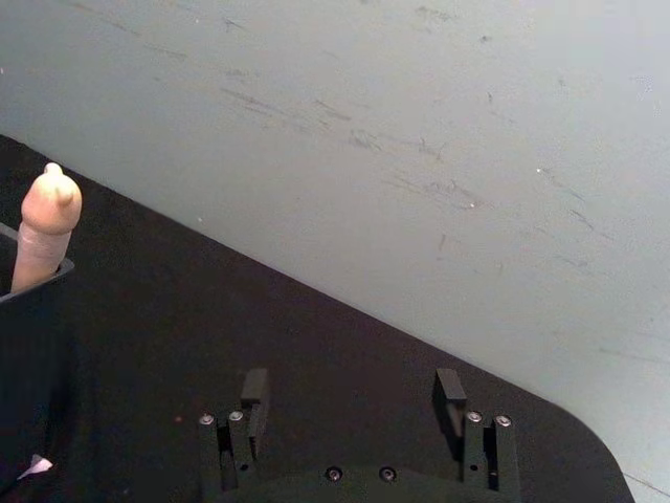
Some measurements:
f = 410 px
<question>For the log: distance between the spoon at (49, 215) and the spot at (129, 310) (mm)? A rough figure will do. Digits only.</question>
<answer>211</answer>
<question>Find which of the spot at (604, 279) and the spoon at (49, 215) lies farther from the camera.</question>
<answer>spot at (604, 279)</answer>
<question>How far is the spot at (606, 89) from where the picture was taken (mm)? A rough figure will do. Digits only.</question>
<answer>324</answer>
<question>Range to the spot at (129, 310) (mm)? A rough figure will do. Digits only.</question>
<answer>330</answer>
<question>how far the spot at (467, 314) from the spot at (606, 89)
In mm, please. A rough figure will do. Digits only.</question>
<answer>233</answer>
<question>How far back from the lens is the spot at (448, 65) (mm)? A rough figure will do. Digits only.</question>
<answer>348</answer>
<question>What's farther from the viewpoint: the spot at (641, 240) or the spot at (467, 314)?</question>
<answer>spot at (467, 314)</answer>
